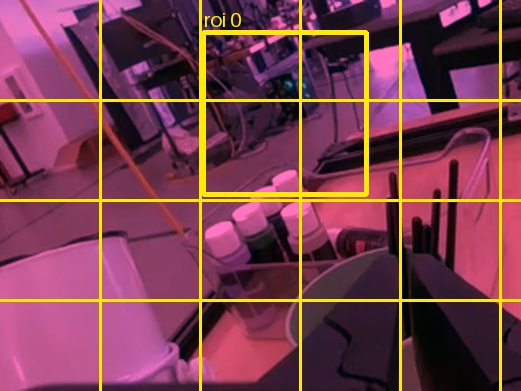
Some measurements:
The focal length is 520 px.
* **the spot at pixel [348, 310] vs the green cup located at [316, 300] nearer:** The spot at pixel [348, 310]
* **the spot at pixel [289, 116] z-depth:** 5.06 m
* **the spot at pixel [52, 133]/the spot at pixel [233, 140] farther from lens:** The spot at pixel [52, 133]
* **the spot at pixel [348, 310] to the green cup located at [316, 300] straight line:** 0.20 m
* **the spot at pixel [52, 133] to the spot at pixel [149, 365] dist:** 6.30 m
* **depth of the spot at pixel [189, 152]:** 4.80 m
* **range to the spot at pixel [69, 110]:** 6.05 m
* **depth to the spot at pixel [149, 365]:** 0.25 m
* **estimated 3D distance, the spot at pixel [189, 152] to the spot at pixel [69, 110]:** 1.98 m
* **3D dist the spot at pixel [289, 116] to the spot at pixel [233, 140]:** 0.62 m
